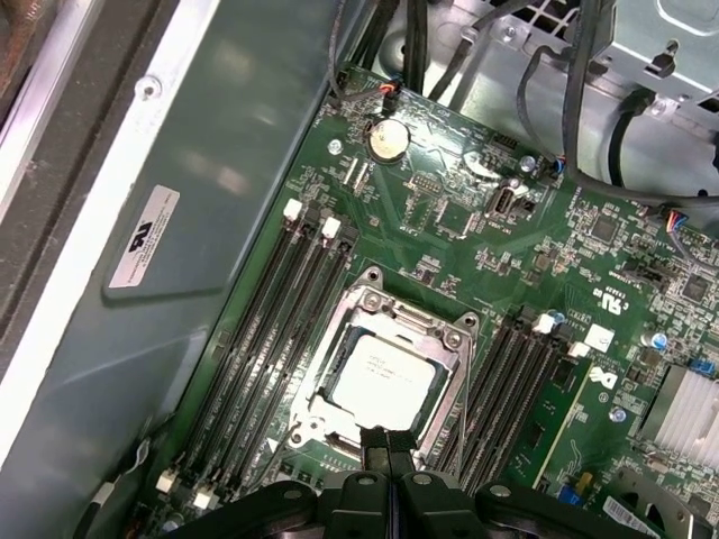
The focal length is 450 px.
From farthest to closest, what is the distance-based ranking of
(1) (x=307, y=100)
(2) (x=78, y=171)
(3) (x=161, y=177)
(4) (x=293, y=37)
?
(1) (x=307, y=100) → (4) (x=293, y=37) → (3) (x=161, y=177) → (2) (x=78, y=171)

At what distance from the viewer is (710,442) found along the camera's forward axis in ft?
0.739

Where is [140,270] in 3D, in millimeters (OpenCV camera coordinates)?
(-63, -1, 128)

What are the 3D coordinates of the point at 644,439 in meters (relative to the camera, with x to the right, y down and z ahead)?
(0.151, 0.087, 0.233)

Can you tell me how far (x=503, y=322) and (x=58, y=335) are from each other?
0.198m

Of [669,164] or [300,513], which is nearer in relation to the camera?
[300,513]

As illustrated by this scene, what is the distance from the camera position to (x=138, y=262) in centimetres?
12.5

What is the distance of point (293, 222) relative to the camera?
22.2 centimetres

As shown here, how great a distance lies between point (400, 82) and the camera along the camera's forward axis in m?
0.215

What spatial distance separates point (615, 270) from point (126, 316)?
0.751 ft

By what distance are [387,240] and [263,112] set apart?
94mm

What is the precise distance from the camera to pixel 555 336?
8.54 inches

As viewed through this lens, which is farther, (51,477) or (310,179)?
(310,179)

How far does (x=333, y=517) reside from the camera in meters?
0.092

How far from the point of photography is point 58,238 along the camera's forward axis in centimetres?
8.3

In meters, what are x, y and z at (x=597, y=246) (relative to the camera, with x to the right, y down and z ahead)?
(0.126, -0.015, 0.233)

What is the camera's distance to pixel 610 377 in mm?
233

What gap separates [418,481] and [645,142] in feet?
0.765

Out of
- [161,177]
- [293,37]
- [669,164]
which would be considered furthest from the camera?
[669,164]

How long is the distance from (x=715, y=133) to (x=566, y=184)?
9.7cm

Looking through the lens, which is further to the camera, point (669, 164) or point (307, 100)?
point (669, 164)

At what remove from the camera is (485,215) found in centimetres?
23.2
